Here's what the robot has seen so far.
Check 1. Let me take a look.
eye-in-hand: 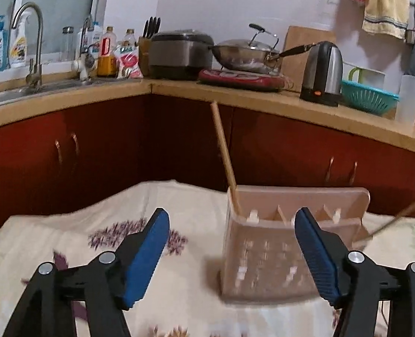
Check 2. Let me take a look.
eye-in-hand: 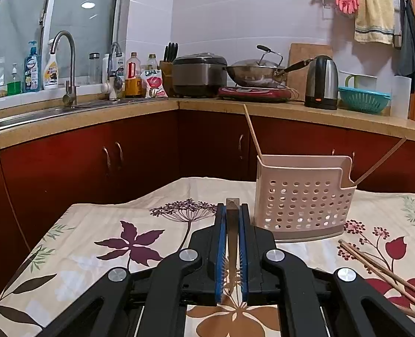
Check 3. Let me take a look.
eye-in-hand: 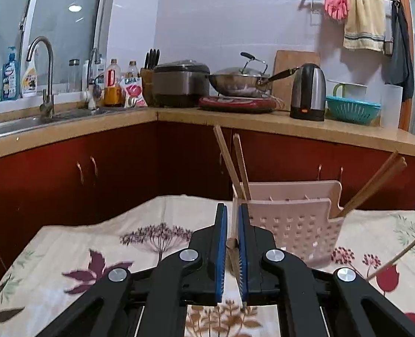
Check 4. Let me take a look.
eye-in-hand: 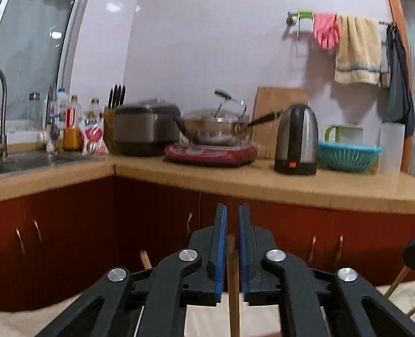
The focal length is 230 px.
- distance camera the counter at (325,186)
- 21.9 inches
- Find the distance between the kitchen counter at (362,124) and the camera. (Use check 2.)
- 24.3 inches
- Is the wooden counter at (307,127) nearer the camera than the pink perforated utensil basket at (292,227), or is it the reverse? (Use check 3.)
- the pink perforated utensil basket
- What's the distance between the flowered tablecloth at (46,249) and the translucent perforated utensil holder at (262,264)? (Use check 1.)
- 13.1 inches
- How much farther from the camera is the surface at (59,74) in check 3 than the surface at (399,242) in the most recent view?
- 26.0 inches
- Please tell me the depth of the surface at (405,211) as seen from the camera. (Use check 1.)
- 20.0 inches
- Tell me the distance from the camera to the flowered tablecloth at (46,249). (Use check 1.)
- 11.5 inches
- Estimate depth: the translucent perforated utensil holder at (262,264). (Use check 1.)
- 8.6 inches
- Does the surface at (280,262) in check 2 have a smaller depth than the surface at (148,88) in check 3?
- yes
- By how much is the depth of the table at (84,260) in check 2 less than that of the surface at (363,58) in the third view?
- 23.0 inches
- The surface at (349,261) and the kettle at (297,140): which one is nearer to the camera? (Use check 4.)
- the surface at (349,261)
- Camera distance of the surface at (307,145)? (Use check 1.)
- 23.9 inches
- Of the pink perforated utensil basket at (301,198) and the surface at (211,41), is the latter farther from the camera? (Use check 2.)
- yes
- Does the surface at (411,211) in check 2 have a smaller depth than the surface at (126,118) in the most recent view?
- yes
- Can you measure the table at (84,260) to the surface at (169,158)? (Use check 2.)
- 29.2 inches
